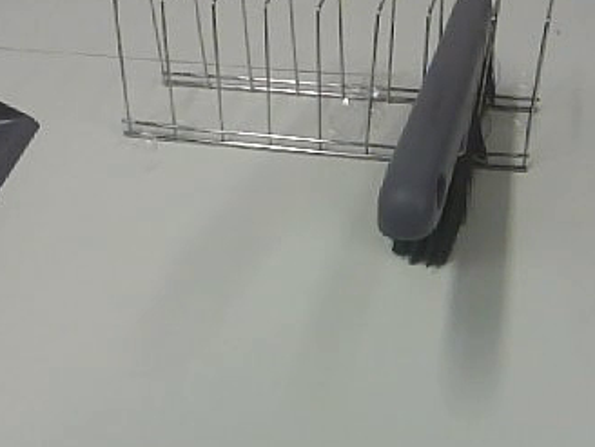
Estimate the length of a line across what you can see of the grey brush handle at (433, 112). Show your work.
Real size ≈ 3.0 cm
Endpoints: (414, 106), (469, 125)
Apparent size = √((469 − 414)² + (125 − 106)²) = 58 px
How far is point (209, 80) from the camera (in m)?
0.73
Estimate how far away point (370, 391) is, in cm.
48.4
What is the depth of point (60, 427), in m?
0.47
